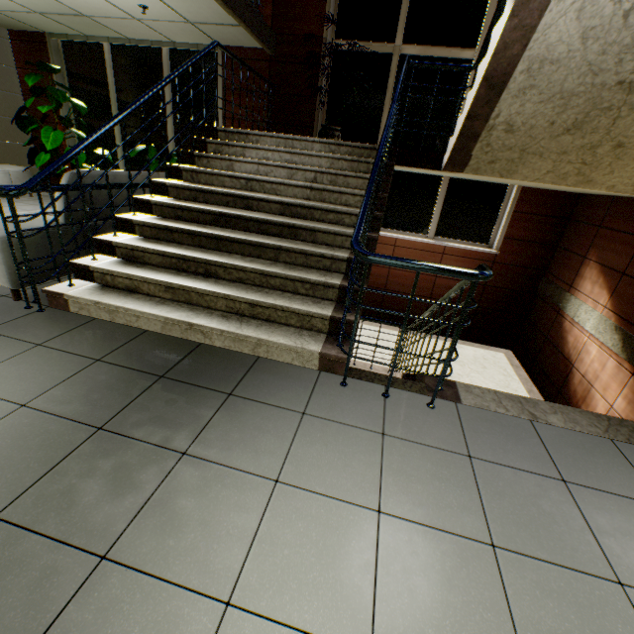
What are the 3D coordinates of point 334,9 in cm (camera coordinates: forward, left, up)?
(561, -31, 544)

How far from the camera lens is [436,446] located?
188 centimetres

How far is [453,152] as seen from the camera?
12.0ft

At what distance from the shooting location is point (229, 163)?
157 inches

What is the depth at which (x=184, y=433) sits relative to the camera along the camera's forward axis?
1741mm

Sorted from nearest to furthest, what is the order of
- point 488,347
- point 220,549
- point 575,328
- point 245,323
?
point 220,549 → point 245,323 → point 575,328 → point 488,347

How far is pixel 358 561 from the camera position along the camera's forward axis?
1.27 metres

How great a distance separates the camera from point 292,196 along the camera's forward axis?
3.68m

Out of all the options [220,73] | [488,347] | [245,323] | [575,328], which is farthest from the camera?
[488,347]

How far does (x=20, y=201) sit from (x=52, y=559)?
8.50m

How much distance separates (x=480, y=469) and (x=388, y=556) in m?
0.78

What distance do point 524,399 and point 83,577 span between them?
2.74 meters

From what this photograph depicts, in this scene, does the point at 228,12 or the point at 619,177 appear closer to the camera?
the point at 619,177

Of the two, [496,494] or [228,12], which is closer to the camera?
[496,494]

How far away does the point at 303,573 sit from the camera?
1210 millimetres

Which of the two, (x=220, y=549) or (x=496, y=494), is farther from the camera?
(x=496, y=494)

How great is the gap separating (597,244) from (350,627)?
617 centimetres

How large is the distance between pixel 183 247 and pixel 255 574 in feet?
9.25

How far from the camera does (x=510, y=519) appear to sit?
4.96 feet

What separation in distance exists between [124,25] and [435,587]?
8.62 meters

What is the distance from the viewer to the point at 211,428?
5.89 feet

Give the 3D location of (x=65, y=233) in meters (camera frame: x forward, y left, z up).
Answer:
(3.08, 2.44, 0.81)

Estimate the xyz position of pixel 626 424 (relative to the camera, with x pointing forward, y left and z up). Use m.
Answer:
(2.29, -2.23, -0.77)
